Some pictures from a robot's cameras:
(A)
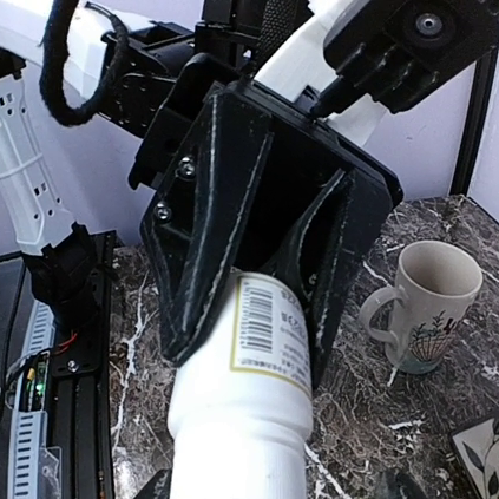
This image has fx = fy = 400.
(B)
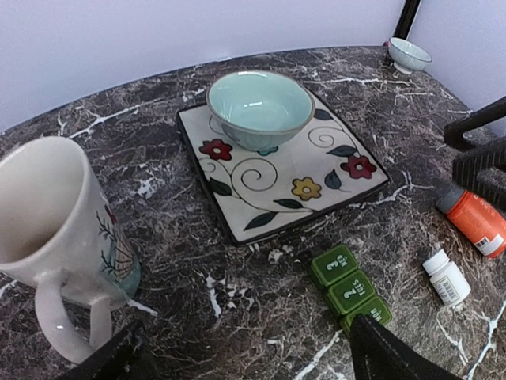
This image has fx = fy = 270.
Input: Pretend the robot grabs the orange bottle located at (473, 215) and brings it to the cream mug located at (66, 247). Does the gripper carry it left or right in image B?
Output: left
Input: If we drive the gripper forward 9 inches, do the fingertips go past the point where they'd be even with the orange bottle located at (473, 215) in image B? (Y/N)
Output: Y
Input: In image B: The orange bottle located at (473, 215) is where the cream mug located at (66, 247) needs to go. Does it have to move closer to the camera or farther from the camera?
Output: farther
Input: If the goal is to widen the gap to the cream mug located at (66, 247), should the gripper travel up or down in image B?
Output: down
